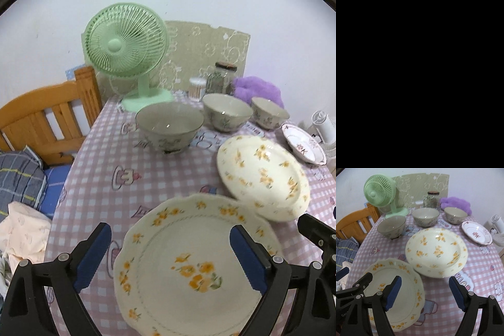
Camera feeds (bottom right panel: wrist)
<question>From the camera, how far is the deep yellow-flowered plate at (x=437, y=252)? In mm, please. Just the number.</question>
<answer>274</answer>
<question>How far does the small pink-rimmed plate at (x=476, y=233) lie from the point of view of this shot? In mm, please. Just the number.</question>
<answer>326</answer>
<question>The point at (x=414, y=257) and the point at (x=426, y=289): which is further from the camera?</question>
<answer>point at (x=414, y=257)</answer>
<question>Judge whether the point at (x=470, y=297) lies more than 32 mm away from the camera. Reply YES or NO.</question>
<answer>YES</answer>
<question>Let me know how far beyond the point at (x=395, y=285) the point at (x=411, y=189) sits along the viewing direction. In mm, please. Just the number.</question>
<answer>343</answer>
